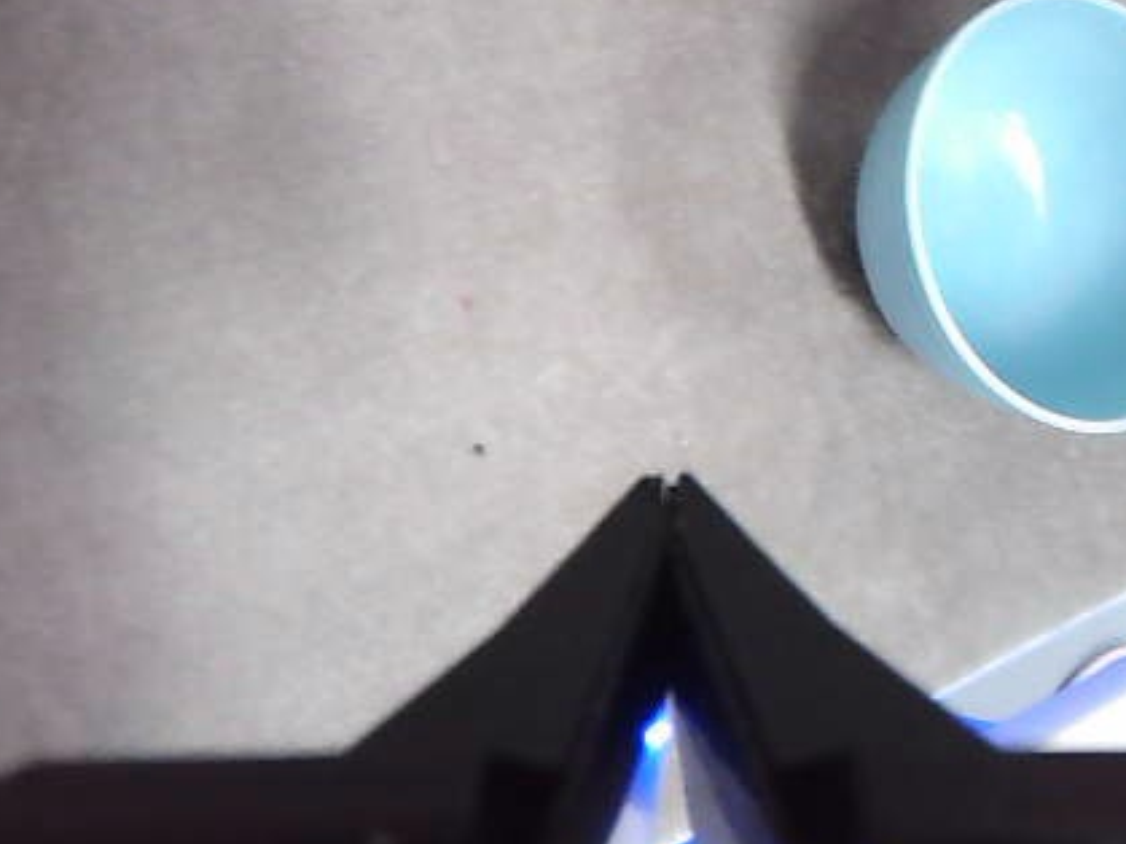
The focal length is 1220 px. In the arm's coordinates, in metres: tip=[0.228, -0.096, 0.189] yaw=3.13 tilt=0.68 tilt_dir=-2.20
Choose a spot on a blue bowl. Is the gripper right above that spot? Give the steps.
Blue bowl: pixel (1057, 205)
Going straight down, the gripper lands at: (343, 527)
Error right in the picture ≈ 0.216 m
Error up in the picture ≈ 0.097 m
Picture right, in the arm's axes = (cos(yaw), sin(yaw)) = (cos(3.13), sin(3.13)) = (-1.000, 0.012)
Picture up, in the arm's axes = (-sin(yaw), cos(yaw)) = (-0.012, -1.000)
Move = error right × picture right + error up × picture up = 0.216 × (-1.000, 0.012) + 0.097 × (-0.012, -1.000) = (-0.217, -0.094) m
New position = tip + move = (0.228, -0.096) + (-0.217, -0.094) = (0.011, -0.190) m
Distance to move = √((-0.217)² + (-0.094)²) = 0.236 m
Lined up (within 0.02 m)? 0.236 ≥ 0.02, so no
